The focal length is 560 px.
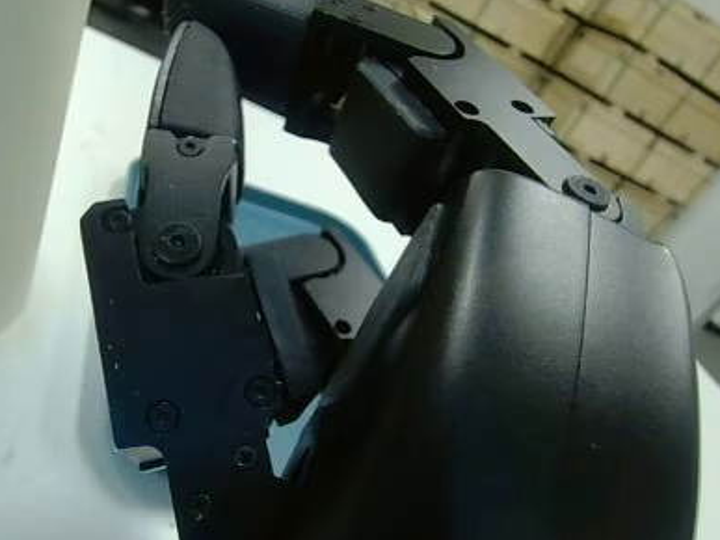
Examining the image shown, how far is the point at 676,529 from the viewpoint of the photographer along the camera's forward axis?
0.059 metres

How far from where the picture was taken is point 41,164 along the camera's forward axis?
0.168m

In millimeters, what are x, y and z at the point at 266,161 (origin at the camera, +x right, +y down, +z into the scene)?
(-80, -93, 483)

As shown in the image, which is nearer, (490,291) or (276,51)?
(490,291)

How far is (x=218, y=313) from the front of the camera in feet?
0.251

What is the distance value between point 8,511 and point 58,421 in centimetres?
3.9

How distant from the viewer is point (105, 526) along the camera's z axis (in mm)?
174

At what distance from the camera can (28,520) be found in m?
0.163

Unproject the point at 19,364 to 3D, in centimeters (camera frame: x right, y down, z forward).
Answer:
(-13.4, 3.7, 20.7)

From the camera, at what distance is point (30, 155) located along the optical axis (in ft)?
0.526

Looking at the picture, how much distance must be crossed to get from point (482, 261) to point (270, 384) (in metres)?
0.032

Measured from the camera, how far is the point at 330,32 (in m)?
0.106

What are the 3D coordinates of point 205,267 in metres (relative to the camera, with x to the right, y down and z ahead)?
(-0.022, 0.000, 0.078)

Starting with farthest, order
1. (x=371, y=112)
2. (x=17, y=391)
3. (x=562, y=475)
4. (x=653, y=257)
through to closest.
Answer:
(x=17, y=391) → (x=371, y=112) → (x=653, y=257) → (x=562, y=475)

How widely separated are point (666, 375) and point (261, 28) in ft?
0.283

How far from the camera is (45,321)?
0.230 m

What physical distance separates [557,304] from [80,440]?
18.8cm

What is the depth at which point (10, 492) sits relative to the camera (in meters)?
0.167

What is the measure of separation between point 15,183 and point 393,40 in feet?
0.407

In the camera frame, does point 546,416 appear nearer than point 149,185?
Yes

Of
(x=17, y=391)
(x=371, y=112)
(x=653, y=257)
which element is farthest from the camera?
(x=17, y=391)

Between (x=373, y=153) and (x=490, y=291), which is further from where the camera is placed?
(x=373, y=153)

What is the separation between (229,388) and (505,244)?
0.040 metres
